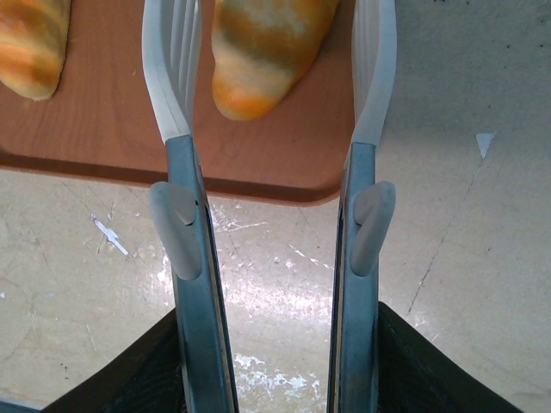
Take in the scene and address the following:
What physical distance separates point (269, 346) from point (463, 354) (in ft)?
0.396

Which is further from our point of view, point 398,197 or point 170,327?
point 398,197

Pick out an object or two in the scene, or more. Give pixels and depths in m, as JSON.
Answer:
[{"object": "small loaf", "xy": [263, 52], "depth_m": 0.161}]

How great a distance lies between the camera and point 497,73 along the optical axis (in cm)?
17.8

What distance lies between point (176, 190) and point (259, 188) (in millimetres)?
128

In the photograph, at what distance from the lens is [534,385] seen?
0.200 meters

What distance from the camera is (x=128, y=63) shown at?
0.208 m

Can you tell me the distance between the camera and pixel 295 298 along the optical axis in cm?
21.7

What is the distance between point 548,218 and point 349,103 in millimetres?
127

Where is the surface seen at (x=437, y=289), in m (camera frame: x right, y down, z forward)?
(0.097, 0.051, 0.201)

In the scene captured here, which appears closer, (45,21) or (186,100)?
(186,100)

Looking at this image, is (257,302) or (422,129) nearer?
(422,129)

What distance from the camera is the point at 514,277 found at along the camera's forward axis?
0.631ft

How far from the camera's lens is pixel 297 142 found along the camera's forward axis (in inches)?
7.81

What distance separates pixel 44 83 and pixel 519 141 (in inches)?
11.01

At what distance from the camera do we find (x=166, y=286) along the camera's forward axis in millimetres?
232

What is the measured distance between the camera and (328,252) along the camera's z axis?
209mm

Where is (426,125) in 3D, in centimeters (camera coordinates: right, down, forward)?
(8.5, -4.4, 18.8)
